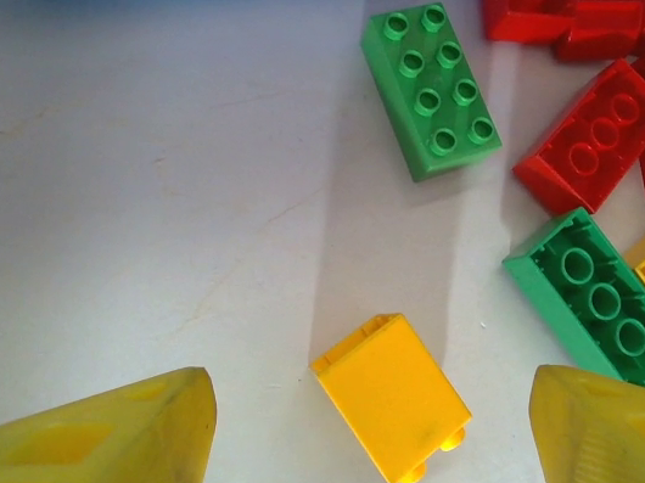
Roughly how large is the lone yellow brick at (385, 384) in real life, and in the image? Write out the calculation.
True span ≈ 4.8 cm
Opposite edges: (351, 334), (433, 453)
Span in pixels = sqrt((433 - 351)^2 + (453 - 334)^2) = 145 px
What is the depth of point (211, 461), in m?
0.154
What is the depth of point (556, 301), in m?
0.166
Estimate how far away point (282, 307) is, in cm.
16.9
